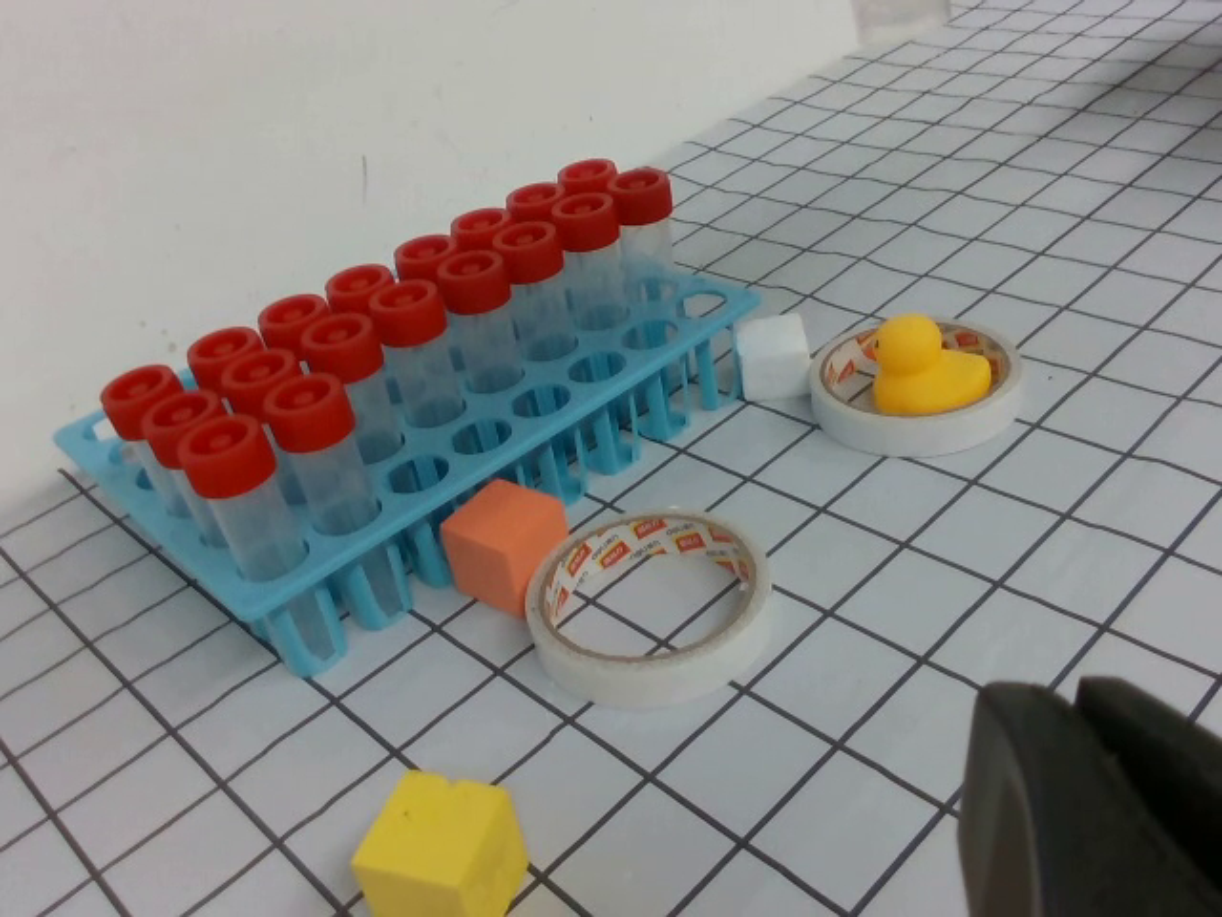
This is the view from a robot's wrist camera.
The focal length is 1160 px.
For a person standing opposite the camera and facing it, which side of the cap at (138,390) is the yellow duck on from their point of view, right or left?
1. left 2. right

1. left

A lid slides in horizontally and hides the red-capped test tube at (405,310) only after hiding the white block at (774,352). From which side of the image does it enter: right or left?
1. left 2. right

2. right

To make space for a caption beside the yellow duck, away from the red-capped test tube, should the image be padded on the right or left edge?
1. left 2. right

2. right

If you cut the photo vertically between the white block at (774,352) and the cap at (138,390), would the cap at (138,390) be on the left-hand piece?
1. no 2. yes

2. yes

